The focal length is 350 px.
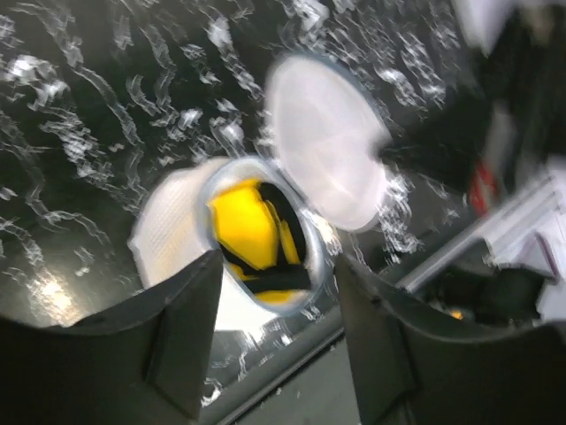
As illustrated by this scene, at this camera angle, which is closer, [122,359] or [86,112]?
[122,359]

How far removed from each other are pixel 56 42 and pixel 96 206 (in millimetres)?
158

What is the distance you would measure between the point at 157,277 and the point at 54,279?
0.092 m

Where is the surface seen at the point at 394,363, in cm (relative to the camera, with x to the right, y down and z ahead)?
(2.4, 3.2, 7.3)

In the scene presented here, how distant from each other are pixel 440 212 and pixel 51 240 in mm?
497

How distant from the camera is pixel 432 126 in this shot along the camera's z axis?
0.207 meters

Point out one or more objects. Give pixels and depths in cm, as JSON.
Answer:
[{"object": "bra", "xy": [252, 226], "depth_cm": 34.6}]

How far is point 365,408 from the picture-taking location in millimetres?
98

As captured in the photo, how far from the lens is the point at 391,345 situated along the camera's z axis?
2.98 inches

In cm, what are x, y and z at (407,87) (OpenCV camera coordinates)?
(17.6, -18.4, 49.1)

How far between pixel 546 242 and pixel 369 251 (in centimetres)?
40.1

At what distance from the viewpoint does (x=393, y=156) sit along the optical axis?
232 millimetres

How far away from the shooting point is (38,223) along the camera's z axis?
1.035 ft

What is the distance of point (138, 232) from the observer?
350 millimetres

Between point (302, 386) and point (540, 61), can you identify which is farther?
point (302, 386)

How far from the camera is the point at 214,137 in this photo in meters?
0.381

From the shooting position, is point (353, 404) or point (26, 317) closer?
point (26, 317)

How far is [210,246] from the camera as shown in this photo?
0.320 metres
